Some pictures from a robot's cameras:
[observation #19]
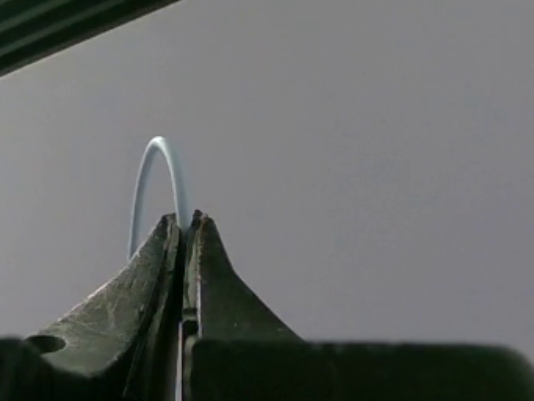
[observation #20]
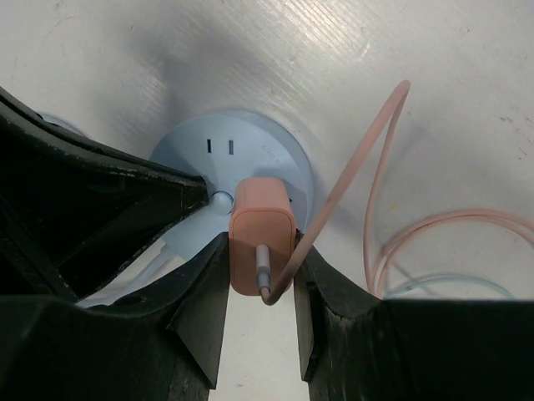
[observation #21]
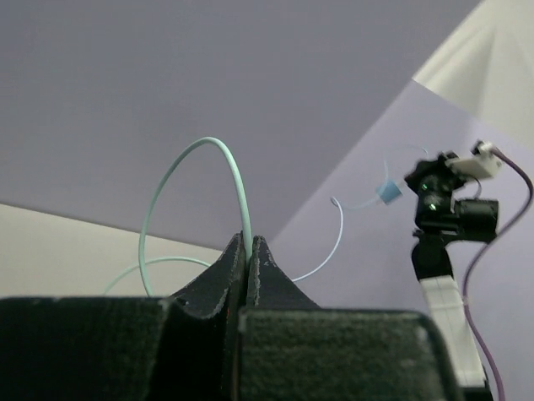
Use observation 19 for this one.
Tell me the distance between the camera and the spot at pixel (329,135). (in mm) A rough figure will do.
634
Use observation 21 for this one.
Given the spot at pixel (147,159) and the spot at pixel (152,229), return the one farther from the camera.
spot at pixel (152,229)
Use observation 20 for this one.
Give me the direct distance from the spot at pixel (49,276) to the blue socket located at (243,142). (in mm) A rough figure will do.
104
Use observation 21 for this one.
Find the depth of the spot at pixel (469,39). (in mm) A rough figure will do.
1125
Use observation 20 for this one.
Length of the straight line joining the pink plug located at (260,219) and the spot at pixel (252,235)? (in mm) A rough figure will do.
8
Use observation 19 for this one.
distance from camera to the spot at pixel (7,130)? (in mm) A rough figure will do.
679
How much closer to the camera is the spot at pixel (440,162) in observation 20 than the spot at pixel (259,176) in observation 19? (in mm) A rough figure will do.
457
